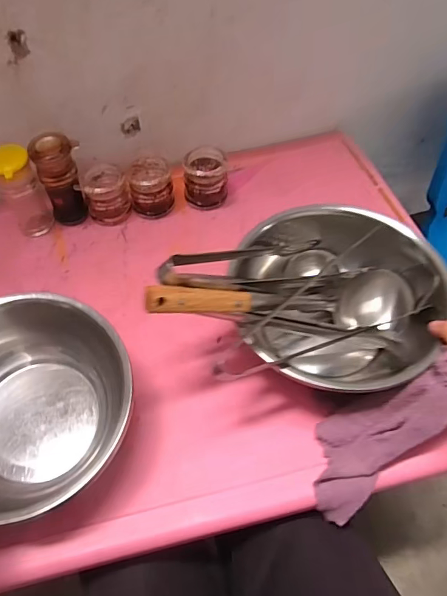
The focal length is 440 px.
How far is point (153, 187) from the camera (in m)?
0.666
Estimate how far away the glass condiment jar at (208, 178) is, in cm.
69.7
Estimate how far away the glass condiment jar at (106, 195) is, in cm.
69.8
